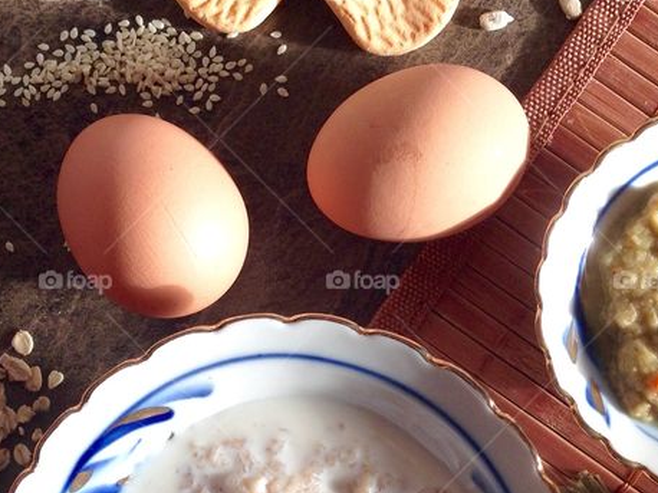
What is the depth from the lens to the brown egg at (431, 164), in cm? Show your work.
Edge pixels: (308, 154), (528, 154)
Actual size across the line of sight ≈ 5.3 cm
Size in the image = 528 − 308 = 220 px
Focal length ≈ 1410 px
Distance = focal length × actual size ÷ size in the image = 1410 × 5.3 ÷ 220 = 34.0 cm
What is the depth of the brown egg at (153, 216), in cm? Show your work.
Edge pixels: (152, 115), (152, 317)
Actual size across the line of sight ≈ 4.9 cm
Size in the image = 317 − 115 = 202 px
Distance = focal length × actual size ÷ size in the image = 1410 × 4.9 ÷ 202 = 34.2 cm
